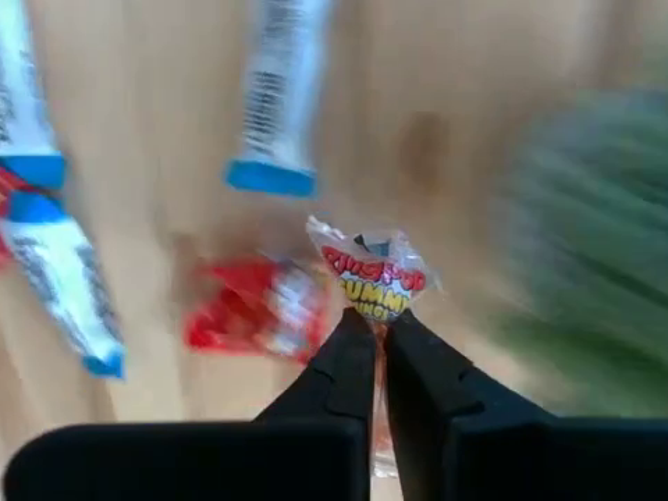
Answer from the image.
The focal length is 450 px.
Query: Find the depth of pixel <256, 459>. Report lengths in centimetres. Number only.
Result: 3.5
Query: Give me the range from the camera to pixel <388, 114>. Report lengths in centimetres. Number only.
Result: 18.4
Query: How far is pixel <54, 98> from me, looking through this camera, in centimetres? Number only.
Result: 17.8
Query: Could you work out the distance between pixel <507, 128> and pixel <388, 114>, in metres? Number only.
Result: 0.050
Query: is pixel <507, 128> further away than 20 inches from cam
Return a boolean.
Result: false
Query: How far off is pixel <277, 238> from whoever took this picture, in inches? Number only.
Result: 8.0
